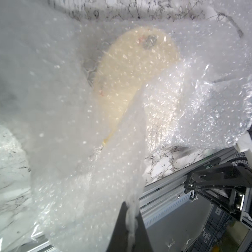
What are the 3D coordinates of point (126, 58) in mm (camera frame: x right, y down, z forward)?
(1, -72, 164)

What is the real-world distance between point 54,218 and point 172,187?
0.288 metres

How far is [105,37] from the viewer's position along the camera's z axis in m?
0.145

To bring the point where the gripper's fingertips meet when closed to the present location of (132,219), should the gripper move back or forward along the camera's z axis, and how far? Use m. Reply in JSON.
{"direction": "back", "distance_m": 0.023}

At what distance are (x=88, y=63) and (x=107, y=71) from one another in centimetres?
2.2

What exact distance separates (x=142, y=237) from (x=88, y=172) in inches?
5.32

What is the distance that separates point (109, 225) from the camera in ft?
0.239

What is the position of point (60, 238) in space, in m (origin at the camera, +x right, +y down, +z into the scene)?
(-0.093, 0.151, 0.198)

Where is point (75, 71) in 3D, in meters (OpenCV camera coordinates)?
(-0.049, -0.049, 0.138)

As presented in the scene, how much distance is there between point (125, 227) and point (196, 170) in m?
0.408

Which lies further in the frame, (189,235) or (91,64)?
(189,235)

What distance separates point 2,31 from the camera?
104 millimetres

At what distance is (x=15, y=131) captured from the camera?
5.02 inches

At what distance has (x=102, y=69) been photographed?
153 millimetres

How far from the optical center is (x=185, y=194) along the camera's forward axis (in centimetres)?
42.7

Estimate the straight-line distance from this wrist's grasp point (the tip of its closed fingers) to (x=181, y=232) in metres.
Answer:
0.601

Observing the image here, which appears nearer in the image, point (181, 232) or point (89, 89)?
point (89, 89)

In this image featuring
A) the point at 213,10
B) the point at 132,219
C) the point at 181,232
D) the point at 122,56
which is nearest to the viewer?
the point at 132,219

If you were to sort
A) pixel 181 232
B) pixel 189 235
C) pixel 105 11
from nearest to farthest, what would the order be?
1. pixel 105 11
2. pixel 181 232
3. pixel 189 235

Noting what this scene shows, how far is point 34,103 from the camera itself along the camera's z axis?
0.128 m

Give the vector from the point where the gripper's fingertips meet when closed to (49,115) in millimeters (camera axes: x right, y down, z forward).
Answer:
(-75, -62, 43)

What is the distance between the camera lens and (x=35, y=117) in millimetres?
132

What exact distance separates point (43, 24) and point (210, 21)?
246 millimetres

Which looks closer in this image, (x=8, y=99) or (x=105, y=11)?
(x=8, y=99)

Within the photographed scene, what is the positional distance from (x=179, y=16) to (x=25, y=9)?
181 mm

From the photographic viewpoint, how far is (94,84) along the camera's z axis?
6.00 inches

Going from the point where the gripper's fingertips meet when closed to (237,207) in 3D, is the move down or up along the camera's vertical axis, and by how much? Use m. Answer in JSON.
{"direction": "down", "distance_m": 0.077}
